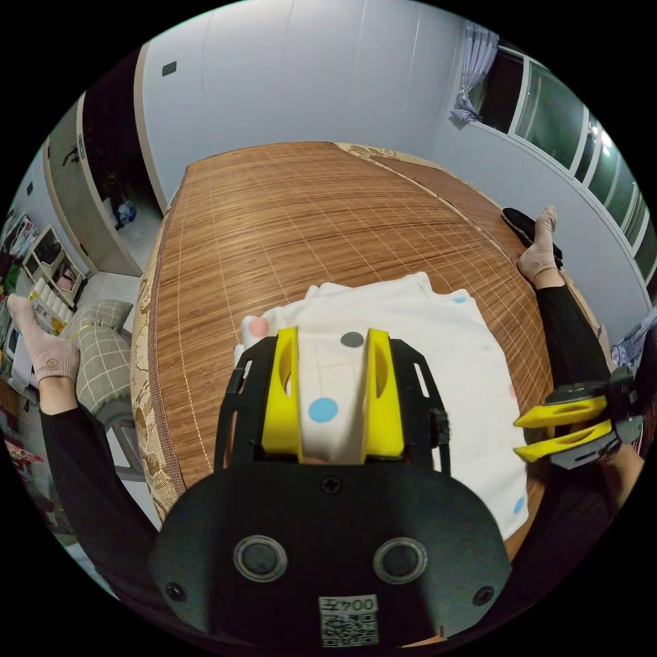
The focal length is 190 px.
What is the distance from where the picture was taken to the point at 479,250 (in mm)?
433

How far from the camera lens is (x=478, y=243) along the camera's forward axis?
1.490 ft

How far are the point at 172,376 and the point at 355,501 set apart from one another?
0.832ft

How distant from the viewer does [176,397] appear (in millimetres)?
180

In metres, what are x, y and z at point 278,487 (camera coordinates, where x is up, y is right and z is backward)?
(-0.044, -0.015, -0.045)

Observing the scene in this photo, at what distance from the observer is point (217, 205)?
1.289ft

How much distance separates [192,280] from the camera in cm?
26.5

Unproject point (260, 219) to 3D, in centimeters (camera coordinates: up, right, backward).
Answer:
(25.2, -15.3, -36.4)

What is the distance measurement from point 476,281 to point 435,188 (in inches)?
26.28

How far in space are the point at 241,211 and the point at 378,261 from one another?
0.343m

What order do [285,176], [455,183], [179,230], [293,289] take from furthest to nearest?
[455,183], [285,176], [179,230], [293,289]

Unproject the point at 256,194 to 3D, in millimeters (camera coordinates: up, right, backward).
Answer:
(388, -205, -431)

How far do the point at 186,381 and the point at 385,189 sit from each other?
749 millimetres

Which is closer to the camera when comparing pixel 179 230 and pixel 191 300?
pixel 191 300

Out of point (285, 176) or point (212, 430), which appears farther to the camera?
point (285, 176)

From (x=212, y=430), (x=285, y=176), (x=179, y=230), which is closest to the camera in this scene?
(x=212, y=430)

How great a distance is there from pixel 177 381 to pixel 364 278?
311 millimetres

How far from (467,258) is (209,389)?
58.5 cm

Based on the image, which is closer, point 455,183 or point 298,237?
point 298,237

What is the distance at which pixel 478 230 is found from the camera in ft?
1.674

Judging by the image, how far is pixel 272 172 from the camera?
550mm

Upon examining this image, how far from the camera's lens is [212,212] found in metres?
0.373

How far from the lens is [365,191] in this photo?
1.640 feet
